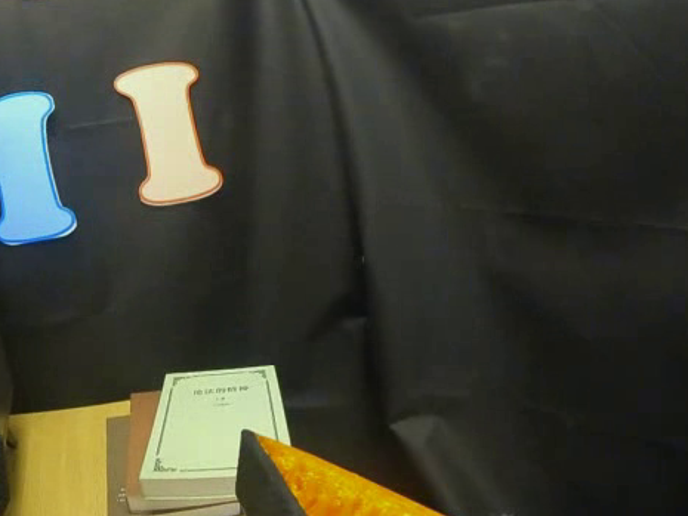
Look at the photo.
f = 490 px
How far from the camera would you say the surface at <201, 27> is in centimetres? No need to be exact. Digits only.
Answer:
74
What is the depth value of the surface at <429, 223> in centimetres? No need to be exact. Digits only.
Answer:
76
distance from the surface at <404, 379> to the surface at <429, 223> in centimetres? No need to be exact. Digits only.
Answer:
29
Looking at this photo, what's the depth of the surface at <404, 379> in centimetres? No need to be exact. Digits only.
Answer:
80
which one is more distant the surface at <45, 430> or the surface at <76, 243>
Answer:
surface at <76, 243>
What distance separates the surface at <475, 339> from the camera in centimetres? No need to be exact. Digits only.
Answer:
74
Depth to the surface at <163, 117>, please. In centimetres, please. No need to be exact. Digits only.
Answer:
71
